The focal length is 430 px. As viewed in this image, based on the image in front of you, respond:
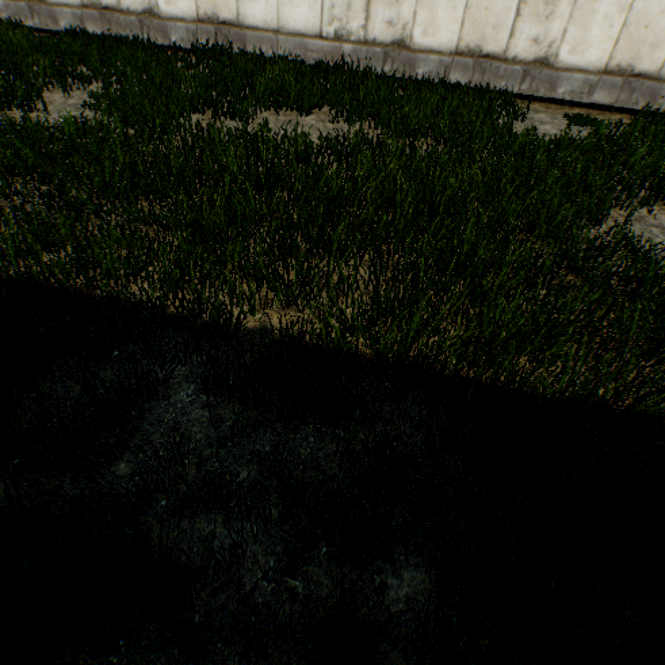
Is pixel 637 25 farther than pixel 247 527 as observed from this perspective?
Yes

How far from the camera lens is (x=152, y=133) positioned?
21.5 feet

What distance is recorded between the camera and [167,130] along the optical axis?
6761mm

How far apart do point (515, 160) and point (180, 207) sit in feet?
17.5

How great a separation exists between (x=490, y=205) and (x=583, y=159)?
2834mm

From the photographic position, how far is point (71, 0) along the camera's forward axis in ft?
40.4

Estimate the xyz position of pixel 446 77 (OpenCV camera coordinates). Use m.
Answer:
(3.09, -6.95, 11.33)

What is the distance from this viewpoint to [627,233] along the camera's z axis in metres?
5.36

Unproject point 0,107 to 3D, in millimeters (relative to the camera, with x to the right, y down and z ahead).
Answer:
(-5834, -3982, 7416)

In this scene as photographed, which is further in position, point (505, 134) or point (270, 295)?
point (505, 134)

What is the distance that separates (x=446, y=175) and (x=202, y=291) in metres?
3.90

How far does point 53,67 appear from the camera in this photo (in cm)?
995

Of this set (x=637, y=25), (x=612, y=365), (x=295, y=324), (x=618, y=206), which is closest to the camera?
(x=295, y=324)

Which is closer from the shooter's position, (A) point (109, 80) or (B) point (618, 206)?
(B) point (618, 206)

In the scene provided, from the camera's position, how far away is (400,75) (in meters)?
11.6

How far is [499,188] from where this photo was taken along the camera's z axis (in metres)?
6.07

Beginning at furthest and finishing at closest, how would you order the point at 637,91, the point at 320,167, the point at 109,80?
the point at 637,91
the point at 109,80
the point at 320,167

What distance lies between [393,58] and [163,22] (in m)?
6.81

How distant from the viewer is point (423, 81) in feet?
36.0

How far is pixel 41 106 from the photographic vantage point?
314 inches

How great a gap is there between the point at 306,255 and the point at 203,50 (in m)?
10.4

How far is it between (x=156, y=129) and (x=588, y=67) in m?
10.6

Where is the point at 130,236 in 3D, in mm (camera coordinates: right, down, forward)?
(-2107, -1024, 4483)
